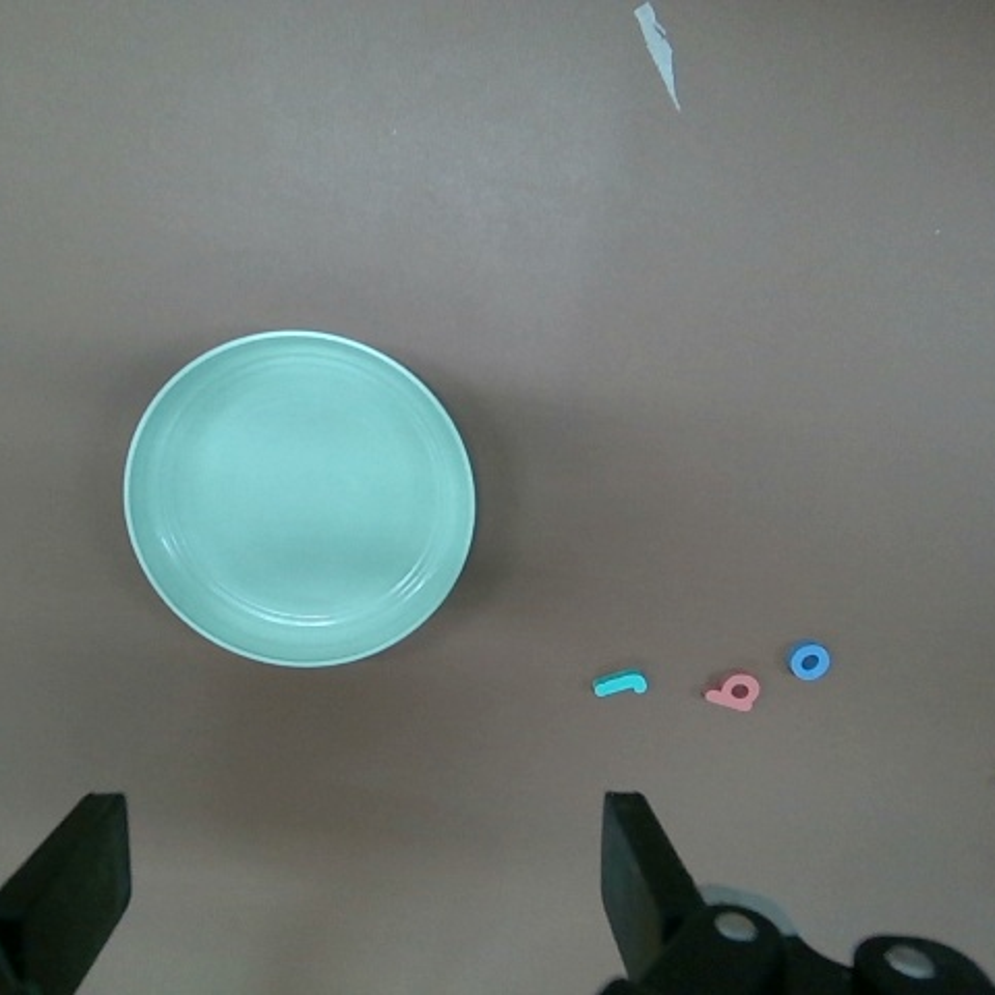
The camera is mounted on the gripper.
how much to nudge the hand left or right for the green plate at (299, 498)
left: 2.4 inches
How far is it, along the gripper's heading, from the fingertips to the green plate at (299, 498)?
12.4 inches
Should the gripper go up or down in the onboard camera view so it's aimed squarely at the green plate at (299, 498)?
up
